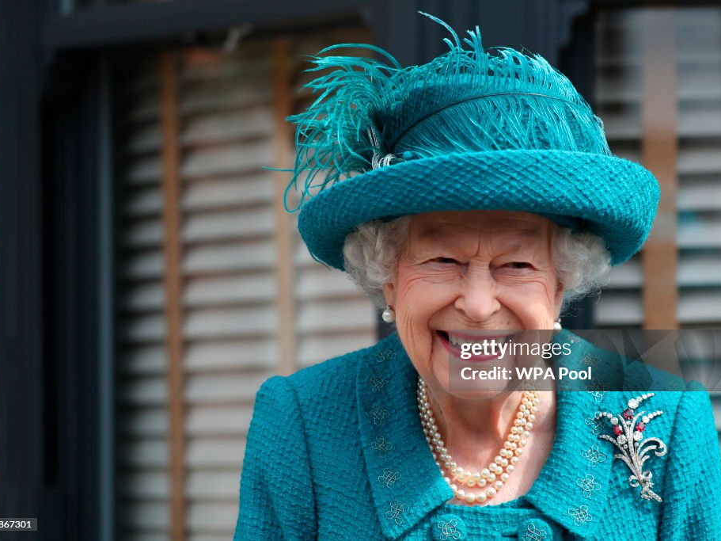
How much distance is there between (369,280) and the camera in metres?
3.54

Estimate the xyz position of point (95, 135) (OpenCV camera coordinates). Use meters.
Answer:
(-0.86, -0.44, 6.14)

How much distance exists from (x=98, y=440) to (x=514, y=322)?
10.4 ft

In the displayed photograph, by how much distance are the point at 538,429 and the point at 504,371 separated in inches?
16.2

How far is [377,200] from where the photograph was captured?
3123 mm

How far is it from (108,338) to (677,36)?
2191 millimetres

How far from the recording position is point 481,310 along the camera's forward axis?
3.11 m

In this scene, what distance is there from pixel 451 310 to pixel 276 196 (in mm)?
2762

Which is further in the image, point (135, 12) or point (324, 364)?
point (135, 12)

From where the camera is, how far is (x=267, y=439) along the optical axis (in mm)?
3724

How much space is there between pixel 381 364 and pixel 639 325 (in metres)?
1.59

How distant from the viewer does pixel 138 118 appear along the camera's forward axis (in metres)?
6.29

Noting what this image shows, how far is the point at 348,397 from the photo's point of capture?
3781 millimetres

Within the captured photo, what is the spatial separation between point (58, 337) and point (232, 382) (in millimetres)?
587

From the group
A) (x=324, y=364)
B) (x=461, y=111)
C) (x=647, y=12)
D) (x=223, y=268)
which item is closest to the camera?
(x=461, y=111)

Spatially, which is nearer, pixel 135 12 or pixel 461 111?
pixel 461 111

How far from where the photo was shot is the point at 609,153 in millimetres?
3390

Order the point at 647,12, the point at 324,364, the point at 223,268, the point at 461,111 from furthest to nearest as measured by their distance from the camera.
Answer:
the point at 223,268 > the point at 647,12 > the point at 324,364 > the point at 461,111

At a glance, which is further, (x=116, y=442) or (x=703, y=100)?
(x=116, y=442)

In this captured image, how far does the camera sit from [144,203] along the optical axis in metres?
6.29

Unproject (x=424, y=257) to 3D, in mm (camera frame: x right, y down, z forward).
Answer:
(111, -23, 3263)

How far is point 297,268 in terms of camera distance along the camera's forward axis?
591cm

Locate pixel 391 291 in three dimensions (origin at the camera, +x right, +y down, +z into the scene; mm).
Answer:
(58, 39, 3552)
